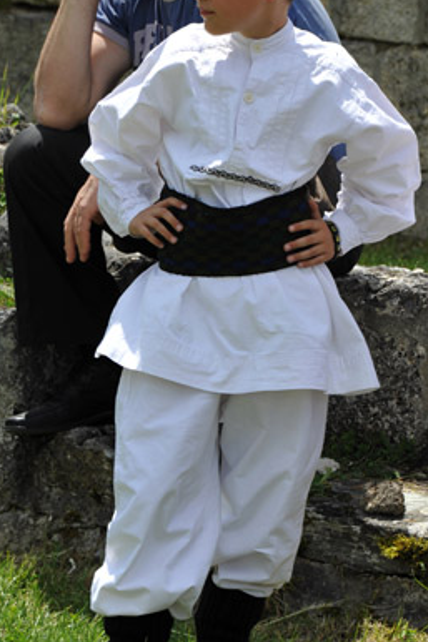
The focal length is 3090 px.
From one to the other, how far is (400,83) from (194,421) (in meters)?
5.85

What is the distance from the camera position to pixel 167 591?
5976mm

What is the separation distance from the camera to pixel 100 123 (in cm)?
626

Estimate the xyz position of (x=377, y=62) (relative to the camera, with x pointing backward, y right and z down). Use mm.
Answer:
(-11733, 621, -985)

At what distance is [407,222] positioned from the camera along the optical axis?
20.8 feet

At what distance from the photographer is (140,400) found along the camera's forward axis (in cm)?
609

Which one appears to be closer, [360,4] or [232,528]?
[232,528]

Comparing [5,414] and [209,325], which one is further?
[5,414]

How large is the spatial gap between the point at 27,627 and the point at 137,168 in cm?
113

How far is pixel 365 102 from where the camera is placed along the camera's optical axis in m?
6.09

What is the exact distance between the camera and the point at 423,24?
11.6 metres

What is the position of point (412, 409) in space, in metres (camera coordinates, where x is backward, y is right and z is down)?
(-7.66, 0.49, 0.22)

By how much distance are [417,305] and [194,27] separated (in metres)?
1.45

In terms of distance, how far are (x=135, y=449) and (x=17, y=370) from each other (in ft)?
5.48

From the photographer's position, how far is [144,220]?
618 centimetres

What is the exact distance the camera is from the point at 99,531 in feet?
24.8

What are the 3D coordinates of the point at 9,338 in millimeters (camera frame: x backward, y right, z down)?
(-7702, -511, 44)

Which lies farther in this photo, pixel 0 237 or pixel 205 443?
pixel 0 237

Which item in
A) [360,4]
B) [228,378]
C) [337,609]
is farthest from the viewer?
[360,4]

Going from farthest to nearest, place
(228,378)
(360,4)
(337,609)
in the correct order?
(360,4), (337,609), (228,378)

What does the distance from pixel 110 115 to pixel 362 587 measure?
145 cm

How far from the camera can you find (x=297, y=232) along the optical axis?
613 cm

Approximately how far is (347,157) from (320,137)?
20 cm
